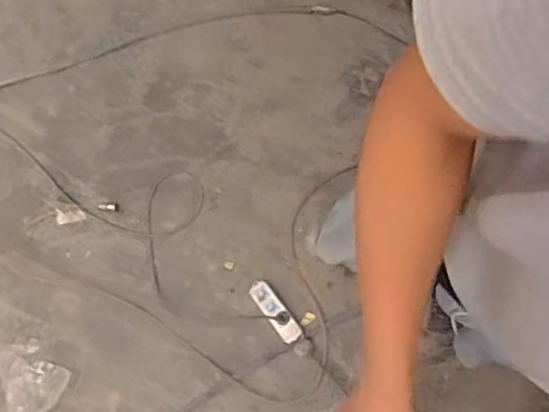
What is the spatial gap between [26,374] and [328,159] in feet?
3.179

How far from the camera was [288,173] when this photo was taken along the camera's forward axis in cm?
155.3

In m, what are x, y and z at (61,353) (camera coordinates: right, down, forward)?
(-0.550, 0.381, 1.481)

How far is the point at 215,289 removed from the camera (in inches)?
58.77

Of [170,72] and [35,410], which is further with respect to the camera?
[170,72]

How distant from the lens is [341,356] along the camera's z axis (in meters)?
1.457

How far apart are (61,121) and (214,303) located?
655 mm

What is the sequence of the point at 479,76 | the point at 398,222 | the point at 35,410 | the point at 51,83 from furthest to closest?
the point at 51,83 > the point at 35,410 > the point at 398,222 > the point at 479,76

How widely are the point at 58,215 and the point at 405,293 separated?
1293 millimetres

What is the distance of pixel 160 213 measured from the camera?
5.079ft

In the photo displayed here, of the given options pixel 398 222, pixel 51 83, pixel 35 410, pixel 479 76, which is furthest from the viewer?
pixel 51 83

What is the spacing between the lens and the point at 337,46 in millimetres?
1604

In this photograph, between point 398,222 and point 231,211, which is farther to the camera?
point 231,211

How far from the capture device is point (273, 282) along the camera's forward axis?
148.1 cm

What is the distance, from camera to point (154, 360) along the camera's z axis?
1469mm

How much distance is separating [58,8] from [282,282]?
1020mm

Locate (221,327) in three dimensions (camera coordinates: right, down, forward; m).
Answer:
(-0.137, 0.311, 1.473)

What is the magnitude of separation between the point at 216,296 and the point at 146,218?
0.940 ft

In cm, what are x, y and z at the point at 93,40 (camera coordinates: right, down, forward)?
(-51.7, -47.0, 163.2)

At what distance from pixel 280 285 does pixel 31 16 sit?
1.055m

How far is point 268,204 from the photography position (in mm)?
1537

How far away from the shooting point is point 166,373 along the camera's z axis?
1.464 metres

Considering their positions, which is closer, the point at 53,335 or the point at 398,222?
the point at 398,222
